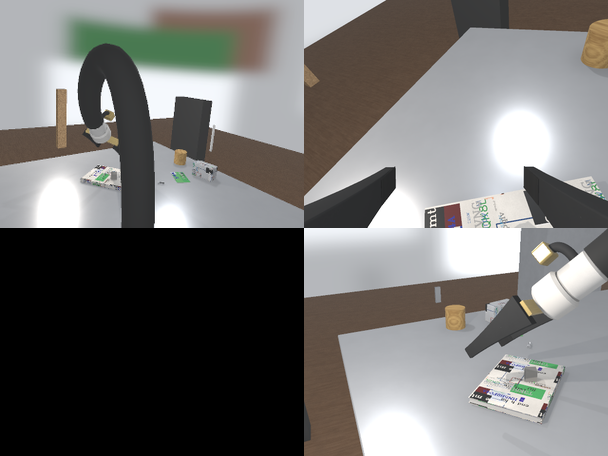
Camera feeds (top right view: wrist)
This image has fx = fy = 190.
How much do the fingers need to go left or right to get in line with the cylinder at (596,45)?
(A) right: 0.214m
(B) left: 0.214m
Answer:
A
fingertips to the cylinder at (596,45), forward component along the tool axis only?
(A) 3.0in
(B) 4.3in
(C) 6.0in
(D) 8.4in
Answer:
C
